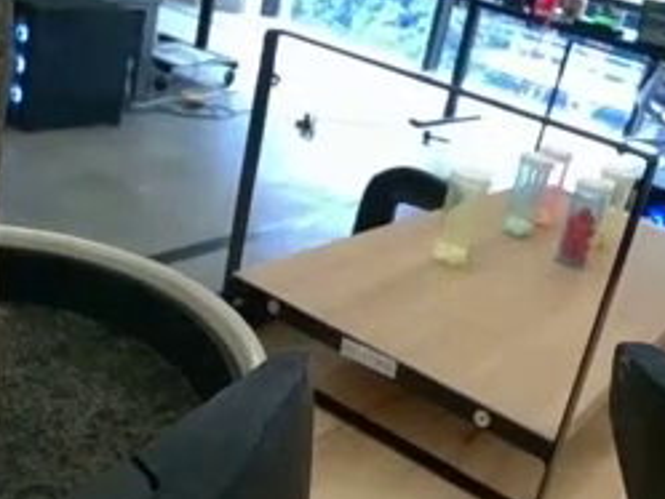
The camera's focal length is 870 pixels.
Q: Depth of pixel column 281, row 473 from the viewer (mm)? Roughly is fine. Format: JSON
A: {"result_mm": 85}
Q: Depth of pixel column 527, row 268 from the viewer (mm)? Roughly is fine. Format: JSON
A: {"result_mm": 567}
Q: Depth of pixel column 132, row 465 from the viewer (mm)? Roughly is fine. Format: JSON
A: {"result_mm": 74}
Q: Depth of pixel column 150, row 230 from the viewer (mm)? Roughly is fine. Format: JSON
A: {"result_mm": 2616}
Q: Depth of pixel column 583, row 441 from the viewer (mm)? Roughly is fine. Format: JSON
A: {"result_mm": 466}
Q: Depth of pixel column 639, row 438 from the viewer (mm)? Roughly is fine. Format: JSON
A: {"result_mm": 93}
